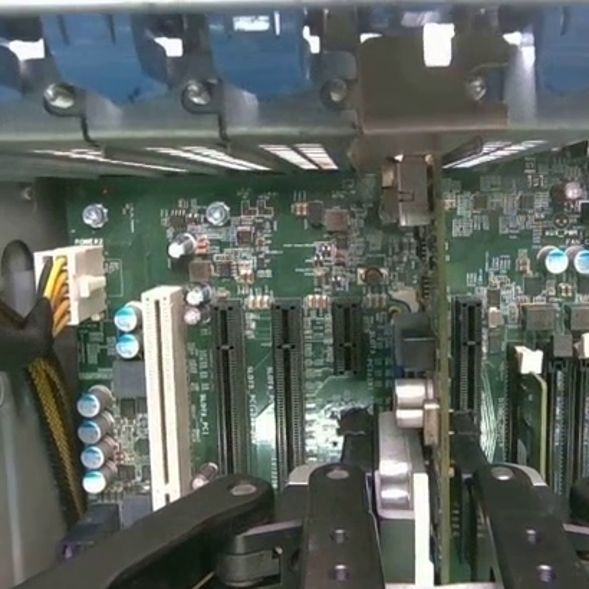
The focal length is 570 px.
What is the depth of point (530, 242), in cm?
19.4
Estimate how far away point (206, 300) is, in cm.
18.9
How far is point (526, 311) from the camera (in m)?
0.19
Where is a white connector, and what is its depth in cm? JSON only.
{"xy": [85, 257], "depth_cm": 17.8}
